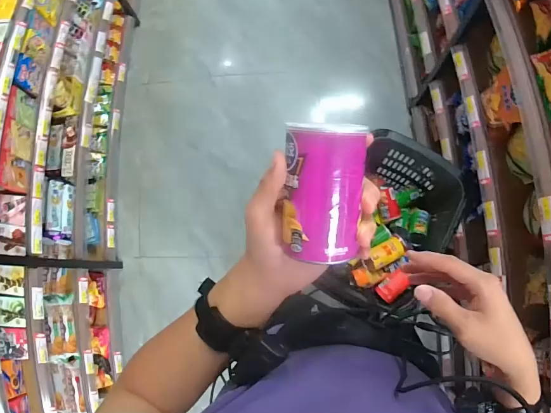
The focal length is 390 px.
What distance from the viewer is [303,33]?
1776 mm

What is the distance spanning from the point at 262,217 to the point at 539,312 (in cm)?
92.5

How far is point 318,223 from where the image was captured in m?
0.307

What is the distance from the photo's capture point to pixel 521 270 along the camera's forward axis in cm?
90.0

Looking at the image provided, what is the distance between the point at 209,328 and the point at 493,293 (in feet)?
0.931

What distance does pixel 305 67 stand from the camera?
1.837 metres

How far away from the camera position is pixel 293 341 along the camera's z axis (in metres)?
0.499

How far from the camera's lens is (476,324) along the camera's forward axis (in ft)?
1.060

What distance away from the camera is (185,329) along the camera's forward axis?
390mm

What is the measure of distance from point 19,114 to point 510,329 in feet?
4.267

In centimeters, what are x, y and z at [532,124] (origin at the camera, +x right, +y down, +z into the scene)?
(55.7, -17.1, 70.4)

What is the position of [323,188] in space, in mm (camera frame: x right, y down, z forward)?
(37, -14, 300)

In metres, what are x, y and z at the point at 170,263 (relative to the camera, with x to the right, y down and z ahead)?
(-0.421, 0.230, 1.513)

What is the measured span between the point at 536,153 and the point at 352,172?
0.632m

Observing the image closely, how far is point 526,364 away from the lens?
0.309m

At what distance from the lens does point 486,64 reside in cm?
97.9
